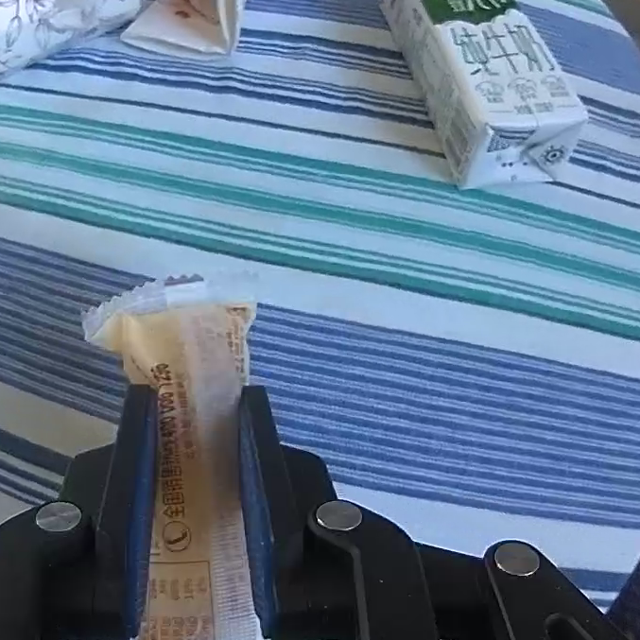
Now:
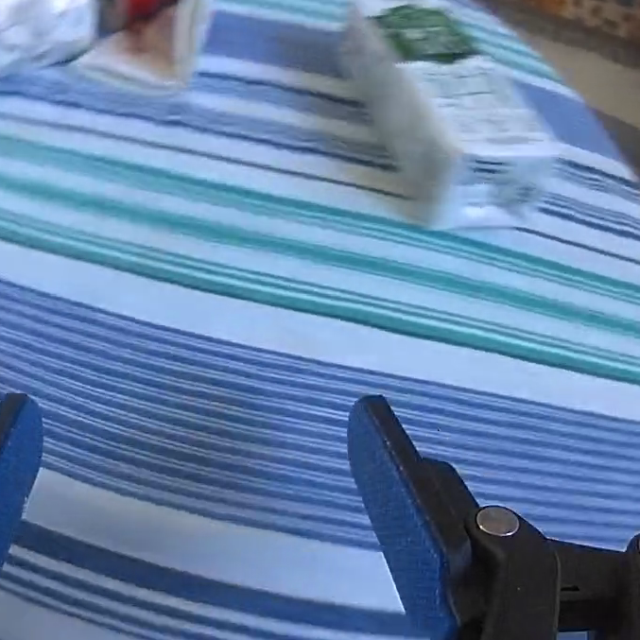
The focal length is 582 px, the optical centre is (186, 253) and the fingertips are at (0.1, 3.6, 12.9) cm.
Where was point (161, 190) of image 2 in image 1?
[212, 161]
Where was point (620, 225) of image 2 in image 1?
out of view
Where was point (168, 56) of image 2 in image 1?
[214, 18]
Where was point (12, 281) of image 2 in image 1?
[89, 260]
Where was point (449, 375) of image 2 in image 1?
[473, 335]
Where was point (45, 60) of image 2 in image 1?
[97, 32]
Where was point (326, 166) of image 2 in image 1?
[366, 126]
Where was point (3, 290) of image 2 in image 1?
[81, 269]
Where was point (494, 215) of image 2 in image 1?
[526, 173]
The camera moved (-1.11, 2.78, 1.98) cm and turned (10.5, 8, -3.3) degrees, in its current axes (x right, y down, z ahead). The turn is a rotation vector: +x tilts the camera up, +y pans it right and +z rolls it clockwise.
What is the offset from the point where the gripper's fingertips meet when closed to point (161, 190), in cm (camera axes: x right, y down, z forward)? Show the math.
Match in image 1: (212, 161)
Lens distortion: small
With the camera's turn undone = (212, 161) rotated by (-10.5, -8, 3.3) degrees = (133, 268)
Disparity in y = 268 - 190 = 78 px
Pixels from centre = 268 - 253 = 15 px
Depth = (focal length × move down - pixels from centre × move ahead) / disparity = (582 × 2.78 - 15 × 1.98) / 78 = (1617.96 - 29.7) / 78 = 1588.26 / 78 = 20.4 cm
Right of the camera = (x - centre x) × depth / focal length = (161 - 186) × 20.4 / 582 = -0.9 cm
Down from the camera = (y - centre y) × depth / focal length = (190 - 253) × 20.4 / 582 = -2.2 cm
From the fingertips = (right, down, depth) - fingertips = (-0.9, -2.2, 20.4) - (0.1, 3.6, 12.9) = (-1.0, -5.8, 7.5) cm
Would closing now pinch that exact spot? no
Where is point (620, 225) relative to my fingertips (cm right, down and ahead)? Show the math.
Match in image 1: out of view, so can't triangulate
Depth ≈ 20.1 cm
Right of the camera ≈ 18.8 cm
Down from the camera ≈ -1.2 cm
From the fingertips = (right, down, depth) - fingertips = (18.8, -1.2, 20.1) - (0.1, 3.6, 12.9) = (18.7, -4.8, 7.2) cm
Would closing now pinch that exact spot? no
